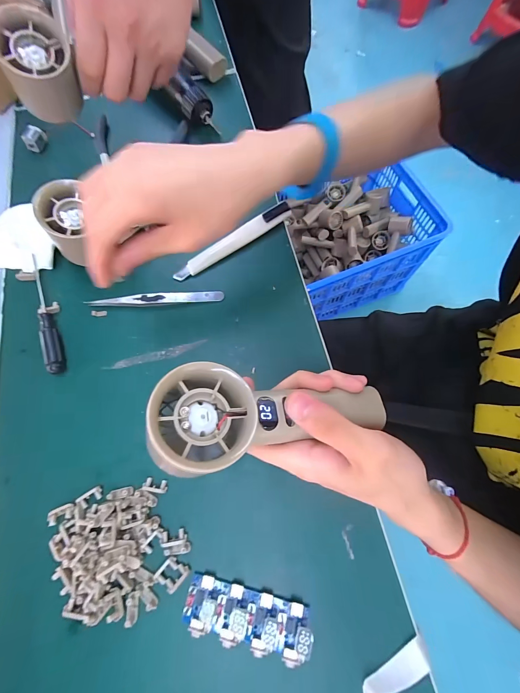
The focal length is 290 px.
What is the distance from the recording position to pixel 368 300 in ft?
3.353

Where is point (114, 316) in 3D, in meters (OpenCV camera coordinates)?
(-0.143, -0.029, 0.288)

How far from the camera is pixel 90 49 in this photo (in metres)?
0.245

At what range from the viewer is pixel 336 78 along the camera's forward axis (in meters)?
1.529

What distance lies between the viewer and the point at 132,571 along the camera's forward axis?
0.212 metres

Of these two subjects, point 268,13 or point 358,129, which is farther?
point 268,13

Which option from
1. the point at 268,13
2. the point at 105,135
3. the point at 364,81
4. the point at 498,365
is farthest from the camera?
the point at 364,81

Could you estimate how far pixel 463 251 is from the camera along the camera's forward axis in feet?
2.705

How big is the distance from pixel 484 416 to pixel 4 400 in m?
0.447

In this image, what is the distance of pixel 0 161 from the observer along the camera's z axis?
421mm

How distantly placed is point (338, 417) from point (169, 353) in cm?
16.8

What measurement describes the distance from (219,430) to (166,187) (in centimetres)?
14.7

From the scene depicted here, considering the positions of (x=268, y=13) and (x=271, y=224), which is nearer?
(x=271, y=224)

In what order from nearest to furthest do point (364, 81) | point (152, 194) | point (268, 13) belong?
point (152, 194), point (268, 13), point (364, 81)

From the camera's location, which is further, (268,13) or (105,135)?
(268,13)

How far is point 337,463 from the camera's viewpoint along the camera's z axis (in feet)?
0.590

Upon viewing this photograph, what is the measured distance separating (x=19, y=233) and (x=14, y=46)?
0.149 meters

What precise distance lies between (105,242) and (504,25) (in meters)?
2.266

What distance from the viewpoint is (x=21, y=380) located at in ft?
0.885

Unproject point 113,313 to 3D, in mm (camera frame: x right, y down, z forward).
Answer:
(-144, -32, 289)

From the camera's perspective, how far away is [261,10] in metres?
0.559

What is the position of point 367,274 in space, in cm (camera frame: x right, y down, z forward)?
(31.3, -20.9, 85.9)

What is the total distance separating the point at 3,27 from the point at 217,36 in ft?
0.943
